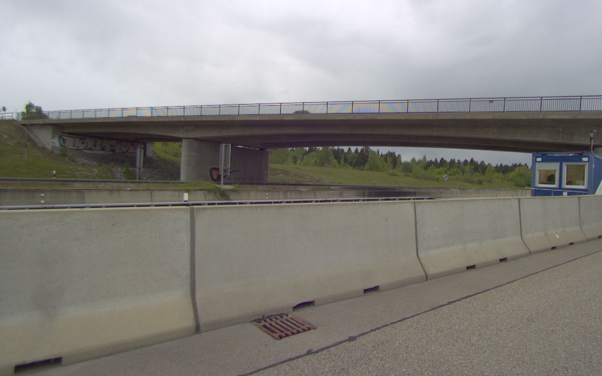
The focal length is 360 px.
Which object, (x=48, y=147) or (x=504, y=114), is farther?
(x=48, y=147)

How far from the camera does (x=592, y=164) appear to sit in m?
16.6

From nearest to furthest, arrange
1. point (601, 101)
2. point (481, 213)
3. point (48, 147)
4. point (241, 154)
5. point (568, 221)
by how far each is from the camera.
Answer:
point (481, 213) < point (568, 221) < point (601, 101) < point (241, 154) < point (48, 147)

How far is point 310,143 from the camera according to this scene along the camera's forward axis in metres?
48.2

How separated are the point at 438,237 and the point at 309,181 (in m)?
56.7

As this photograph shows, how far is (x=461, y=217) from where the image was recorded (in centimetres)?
639

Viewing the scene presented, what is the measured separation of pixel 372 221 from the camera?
509cm

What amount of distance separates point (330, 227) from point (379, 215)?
914mm

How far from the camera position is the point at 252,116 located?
37659 millimetres

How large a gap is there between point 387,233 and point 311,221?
1.35 meters

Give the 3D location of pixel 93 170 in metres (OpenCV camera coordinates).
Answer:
(-25.17, -2.01, 44.24)

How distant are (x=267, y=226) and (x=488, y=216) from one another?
4.83 metres

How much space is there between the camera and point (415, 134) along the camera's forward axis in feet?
111

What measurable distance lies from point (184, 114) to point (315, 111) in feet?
52.9

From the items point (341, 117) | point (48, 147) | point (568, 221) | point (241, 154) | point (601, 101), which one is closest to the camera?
point (568, 221)

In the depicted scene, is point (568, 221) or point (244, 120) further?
point (244, 120)

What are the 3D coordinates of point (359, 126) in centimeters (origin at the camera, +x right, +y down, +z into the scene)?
(572, -580, 3511)

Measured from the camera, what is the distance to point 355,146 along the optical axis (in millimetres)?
46740

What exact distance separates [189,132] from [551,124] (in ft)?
121

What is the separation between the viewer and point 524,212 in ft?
25.4

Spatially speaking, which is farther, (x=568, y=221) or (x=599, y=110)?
(x=599, y=110)

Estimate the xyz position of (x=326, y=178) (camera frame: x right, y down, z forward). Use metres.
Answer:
(4.92, -1.81, 69.85)

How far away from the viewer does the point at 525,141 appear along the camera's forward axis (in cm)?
3397
